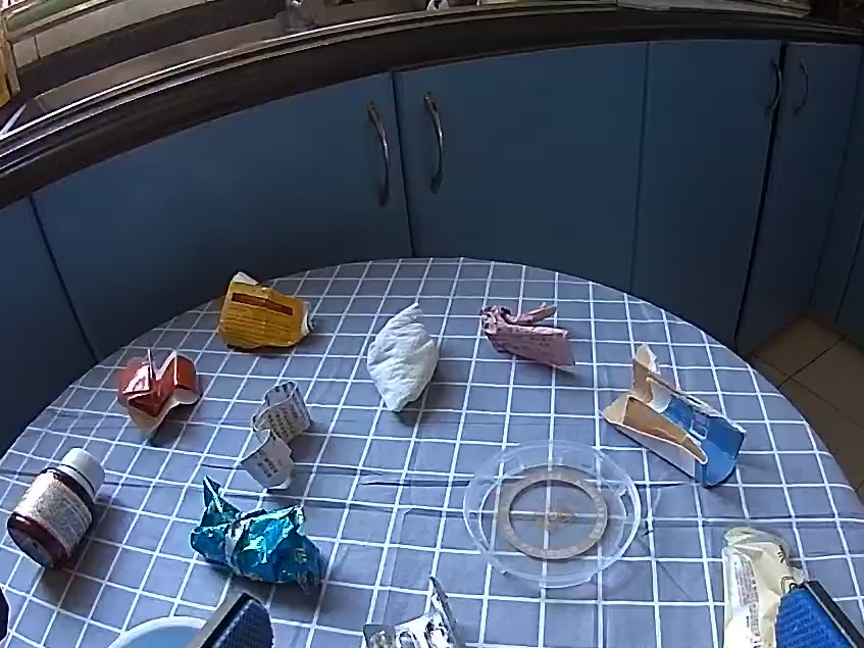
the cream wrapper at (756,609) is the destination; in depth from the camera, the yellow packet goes closer
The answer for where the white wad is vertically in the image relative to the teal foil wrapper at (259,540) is up.
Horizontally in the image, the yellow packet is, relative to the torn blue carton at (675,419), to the left.
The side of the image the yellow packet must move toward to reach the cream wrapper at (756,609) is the right.
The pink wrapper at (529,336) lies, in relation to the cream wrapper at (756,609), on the left side of it in the image.
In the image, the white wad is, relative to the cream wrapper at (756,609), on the left.
